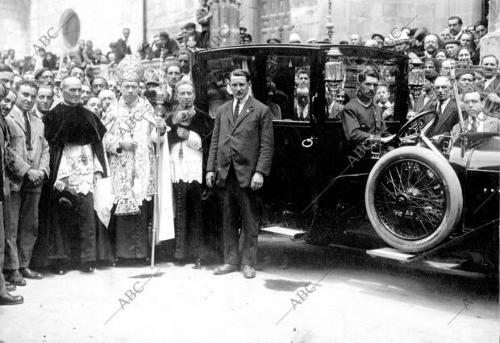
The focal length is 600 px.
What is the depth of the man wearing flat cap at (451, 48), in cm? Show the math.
Edges: (452, 39), (452, 58)
Physical size: about 28.6 cm
Size in the image = 58 - 39 = 19 px
Distance from the camera = focal length * physical size / size in the image = 600 * 28.6 / 19 = 903.2 cm
